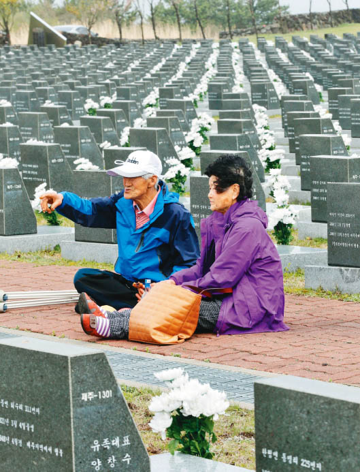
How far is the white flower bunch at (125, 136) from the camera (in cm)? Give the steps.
Edge pixels: (125, 127), (124, 146)
Physical size ≈ 32.6 cm
Size in pixels = √((125 - 124)² + (146 - 127)²) = 19 px
Focal length ≈ 1030 px
Distance = focal length × physical size / size in pixels = 1030 × 32.6 / 19 = 1767.3 cm
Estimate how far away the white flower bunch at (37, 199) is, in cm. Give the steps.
Edge pixels: (47, 185), (32, 208)
Physical size ≈ 31.7 cm
Size in pixels = √((47 - 32)² + (208 - 185)²) = 27 px
Distance = focal length × physical size / size in pixels = 1030 × 31.7 / 27 = 1209.3 cm
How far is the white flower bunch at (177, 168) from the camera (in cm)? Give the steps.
Edge pixels: (164, 174), (188, 174)
Physical size ≈ 31.1 cm
Size in pixels = 188 - 164 = 24 px
Distance = focal length × physical size / size in pixels = 1030 × 31.1 / 24 = 1334.7 cm
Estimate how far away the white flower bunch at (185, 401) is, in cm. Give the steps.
Edge pixels: (148, 406), (229, 406)
Physical size ≈ 32.9 cm
Size in pixels = 229 - 148 = 81 px
Distance = focal length × physical size / size in pixels = 1030 × 32.9 / 81 = 418.4 cm
